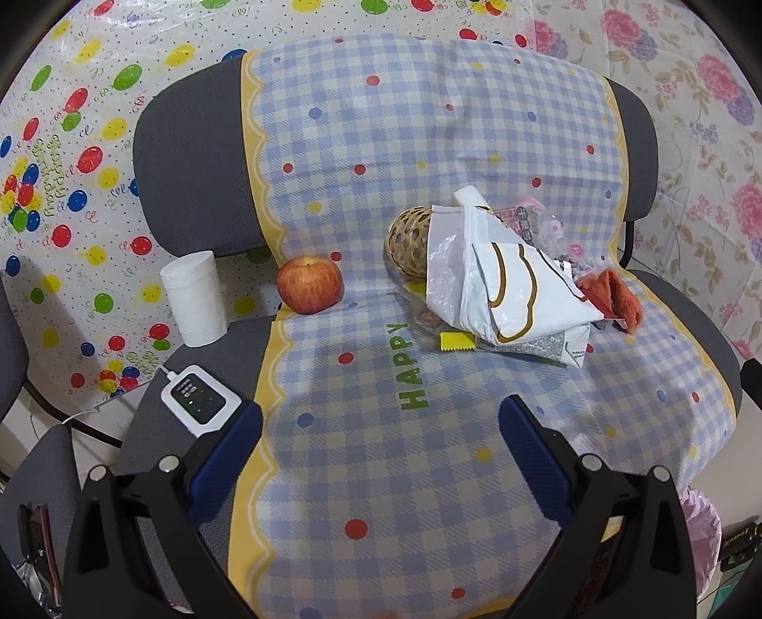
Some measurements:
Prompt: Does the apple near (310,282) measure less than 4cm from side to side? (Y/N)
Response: N

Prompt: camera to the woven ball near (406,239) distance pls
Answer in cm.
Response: 29.5cm

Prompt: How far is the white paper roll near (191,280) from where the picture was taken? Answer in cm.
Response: 28.5cm

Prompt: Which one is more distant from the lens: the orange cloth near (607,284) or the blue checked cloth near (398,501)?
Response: the orange cloth

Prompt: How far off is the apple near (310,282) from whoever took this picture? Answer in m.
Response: 0.333m

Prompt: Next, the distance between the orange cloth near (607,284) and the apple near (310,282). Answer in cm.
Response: 35.7cm

